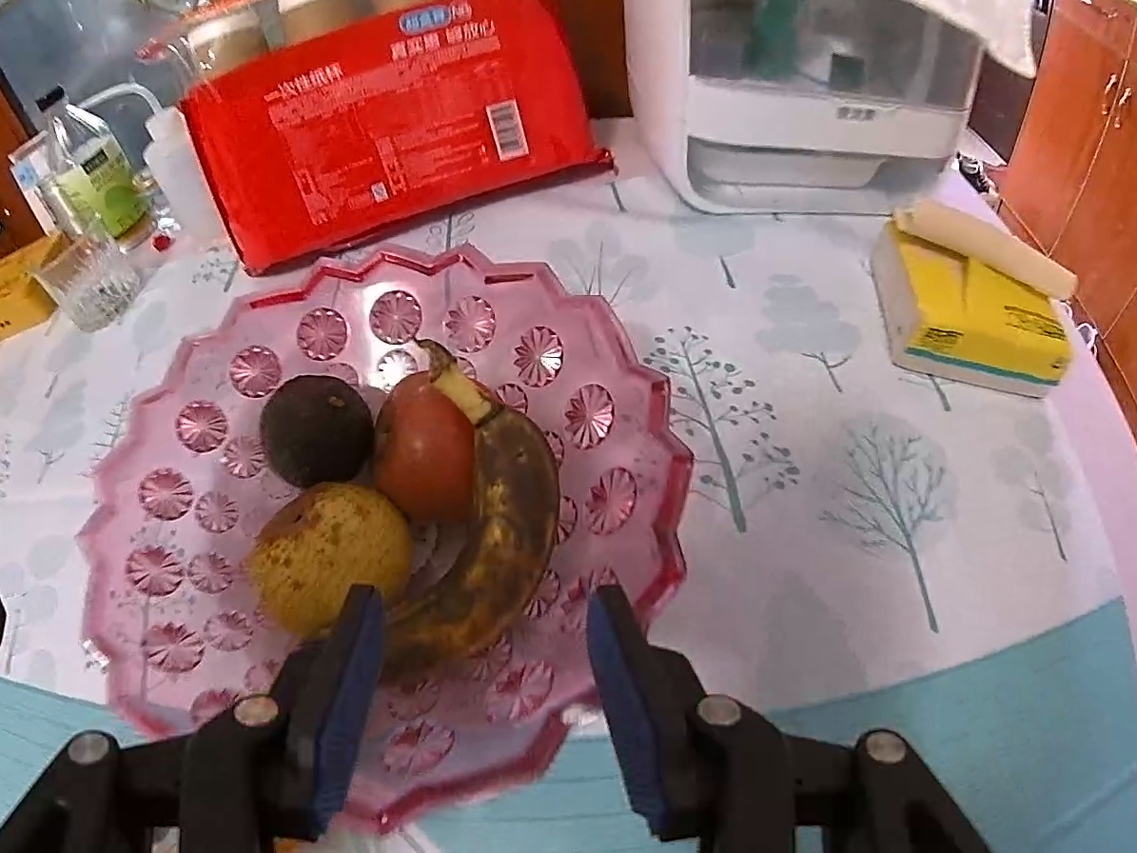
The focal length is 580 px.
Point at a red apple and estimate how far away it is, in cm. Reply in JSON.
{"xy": [421, 460], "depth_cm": 24.2}
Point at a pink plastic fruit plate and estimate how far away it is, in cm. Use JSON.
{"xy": [188, 490], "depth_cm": 27.7}
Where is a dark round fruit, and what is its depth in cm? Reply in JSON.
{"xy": [316, 422], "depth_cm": 24.2}
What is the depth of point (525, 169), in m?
0.391
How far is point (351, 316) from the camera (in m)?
0.310
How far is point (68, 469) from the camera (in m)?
0.351
